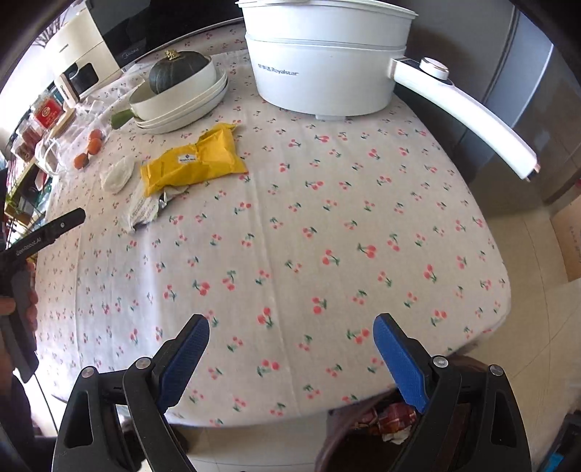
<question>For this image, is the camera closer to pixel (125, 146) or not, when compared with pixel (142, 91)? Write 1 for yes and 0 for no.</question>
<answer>0</answer>
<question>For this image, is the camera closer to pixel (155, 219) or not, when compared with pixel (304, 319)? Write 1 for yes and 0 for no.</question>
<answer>0</answer>
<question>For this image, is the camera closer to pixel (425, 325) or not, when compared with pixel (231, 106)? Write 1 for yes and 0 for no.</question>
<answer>1</answer>
